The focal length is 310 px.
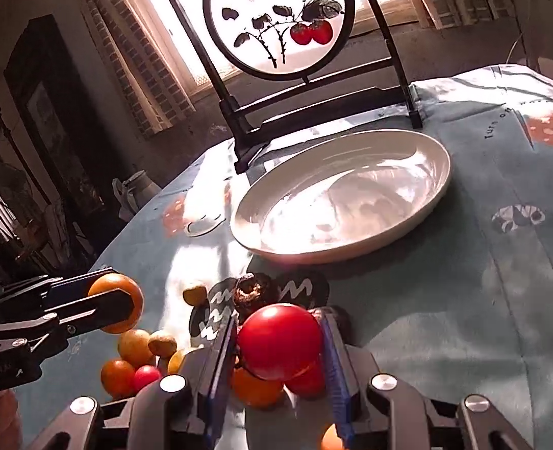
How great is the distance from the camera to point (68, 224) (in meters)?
1.772

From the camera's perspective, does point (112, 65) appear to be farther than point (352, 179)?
Yes

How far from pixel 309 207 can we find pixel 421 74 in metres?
0.904

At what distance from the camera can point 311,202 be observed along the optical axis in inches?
15.06

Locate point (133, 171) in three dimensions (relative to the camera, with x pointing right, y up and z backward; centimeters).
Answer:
(-81.6, 31.3, -165.8)

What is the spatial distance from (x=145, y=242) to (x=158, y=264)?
10.5 centimetres

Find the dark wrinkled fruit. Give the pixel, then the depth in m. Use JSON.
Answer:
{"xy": [251, 292], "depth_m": 0.273}

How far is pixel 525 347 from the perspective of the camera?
13.3 centimetres

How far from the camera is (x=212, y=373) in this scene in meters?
0.083

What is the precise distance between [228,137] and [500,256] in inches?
47.57

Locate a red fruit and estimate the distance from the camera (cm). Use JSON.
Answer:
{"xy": [282, 341], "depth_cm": 10.6}

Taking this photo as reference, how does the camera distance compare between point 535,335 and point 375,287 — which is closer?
point 535,335

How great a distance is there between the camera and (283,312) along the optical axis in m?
0.114

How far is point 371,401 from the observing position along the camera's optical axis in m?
0.072

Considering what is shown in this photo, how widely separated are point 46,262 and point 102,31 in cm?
254.4

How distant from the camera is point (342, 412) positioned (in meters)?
0.071

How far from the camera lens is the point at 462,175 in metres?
0.285

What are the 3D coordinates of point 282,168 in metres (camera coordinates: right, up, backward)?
(0.009, 0.081, -0.447)

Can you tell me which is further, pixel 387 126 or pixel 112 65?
pixel 112 65
